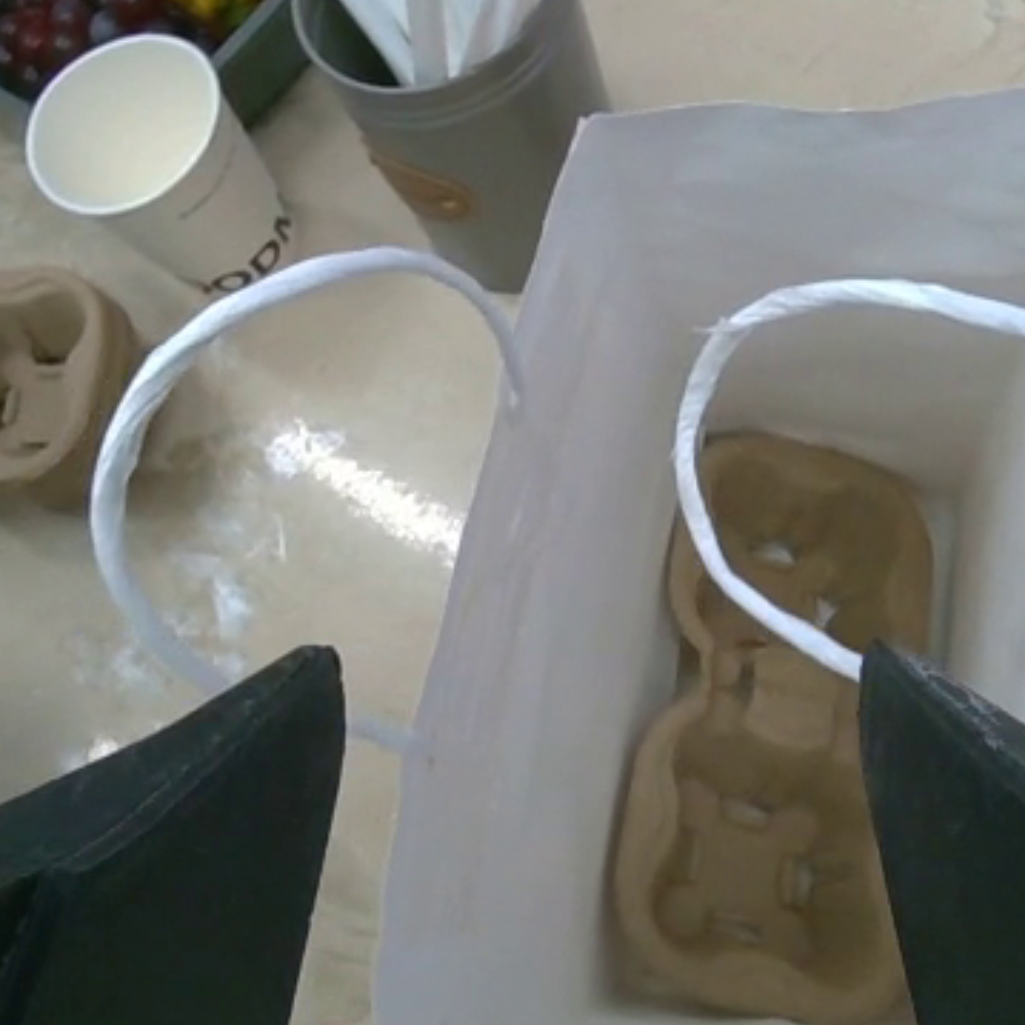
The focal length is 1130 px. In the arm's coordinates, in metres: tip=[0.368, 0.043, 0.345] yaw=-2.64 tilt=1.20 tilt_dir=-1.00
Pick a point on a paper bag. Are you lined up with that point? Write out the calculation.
Paper bag: at (689, 215)
Where the gripper would land, going straight down: (734, 816)
Error right in the image ≈ 0.006 m (as if seen from straight overhead; perspective puts the point's pixel left of the landing spot)
Error up in the image ≈ 0.128 m
Image right, in the arm's axes = (cos(yaw), sin(yaw)) = (cos(-2.64), sin(-2.64)) = (-0.877, -0.481)
Image up, in the arm's axes = (-sin(yaw), cos(yaw)) = (0.481, -0.877)
Move = error right × image right + error up × image up = 0.006 × (-0.877, -0.481) + 0.128 × (0.481, -0.877) = (0.056, -0.115) m
New position = tip + move = (0.368, 0.043) + (0.056, -0.115) = (0.424, -0.072) m
Distance to move = √(0.056² + (-0.115)²) = 0.128 m
Lined up (within 0.02 m)? 0.128 ≥ 0.02, so no
